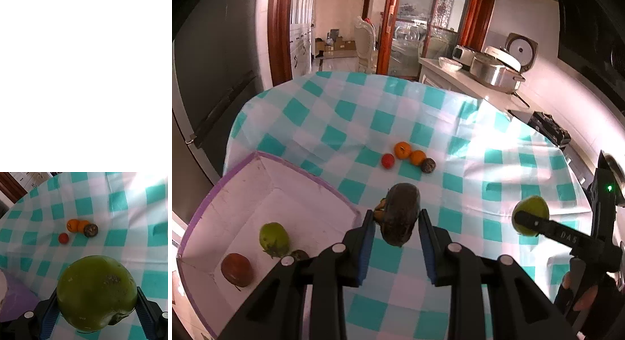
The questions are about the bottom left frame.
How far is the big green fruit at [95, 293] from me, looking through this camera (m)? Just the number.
0.078
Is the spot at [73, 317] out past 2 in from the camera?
yes
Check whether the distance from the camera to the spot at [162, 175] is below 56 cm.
yes
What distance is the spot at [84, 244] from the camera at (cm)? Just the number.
37.2
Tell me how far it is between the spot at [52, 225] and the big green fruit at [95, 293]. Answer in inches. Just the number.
17.3
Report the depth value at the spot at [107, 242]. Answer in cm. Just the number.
33.1
